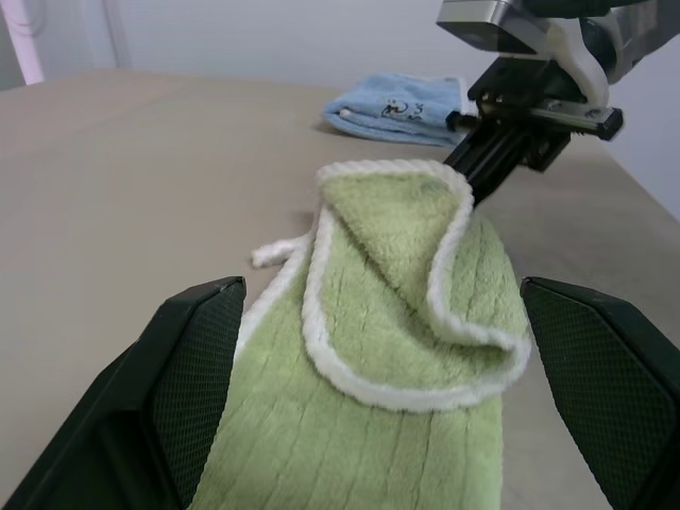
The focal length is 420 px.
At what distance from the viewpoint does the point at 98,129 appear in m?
0.40

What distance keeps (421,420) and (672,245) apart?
0.24 metres

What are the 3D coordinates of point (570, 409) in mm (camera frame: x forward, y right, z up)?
(82, 45, -30)

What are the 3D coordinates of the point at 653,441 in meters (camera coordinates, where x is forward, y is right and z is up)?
(0.061, 0.046, -0.027)

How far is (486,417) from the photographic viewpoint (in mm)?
151

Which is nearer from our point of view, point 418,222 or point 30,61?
point 418,222

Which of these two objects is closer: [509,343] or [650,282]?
[509,343]

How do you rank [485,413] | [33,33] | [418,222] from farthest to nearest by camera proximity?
[33,33] > [418,222] > [485,413]

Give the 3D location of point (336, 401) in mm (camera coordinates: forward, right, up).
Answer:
(154, -1, -53)

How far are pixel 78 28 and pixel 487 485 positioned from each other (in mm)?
884

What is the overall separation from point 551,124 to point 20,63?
0.85 m

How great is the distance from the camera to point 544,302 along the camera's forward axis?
93 mm

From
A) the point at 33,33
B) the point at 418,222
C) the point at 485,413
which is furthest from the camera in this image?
the point at 33,33

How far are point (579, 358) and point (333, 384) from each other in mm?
98

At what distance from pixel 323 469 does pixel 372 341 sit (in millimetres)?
54

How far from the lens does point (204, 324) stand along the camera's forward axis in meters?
0.08

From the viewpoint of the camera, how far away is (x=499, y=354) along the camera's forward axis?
17.0 centimetres

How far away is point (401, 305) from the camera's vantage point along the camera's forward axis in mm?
190

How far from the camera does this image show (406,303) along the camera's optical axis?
0.629 ft

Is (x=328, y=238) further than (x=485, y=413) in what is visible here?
Yes

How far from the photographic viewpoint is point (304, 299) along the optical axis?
0.19m

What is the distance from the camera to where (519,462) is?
0.466 ft

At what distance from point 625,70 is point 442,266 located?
0.16 metres
